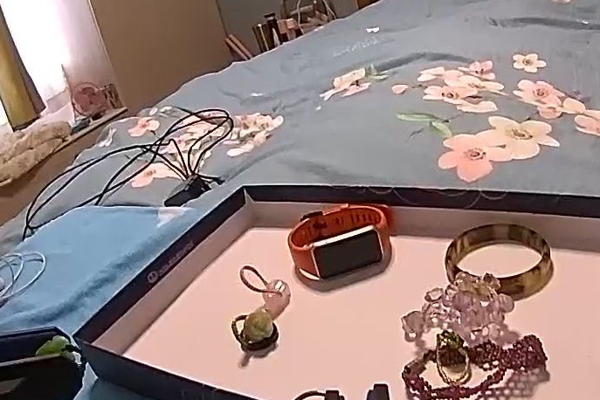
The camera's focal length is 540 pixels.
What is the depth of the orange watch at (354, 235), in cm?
33.0
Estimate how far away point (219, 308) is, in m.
0.33
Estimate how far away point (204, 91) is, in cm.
128.6
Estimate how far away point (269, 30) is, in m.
2.40
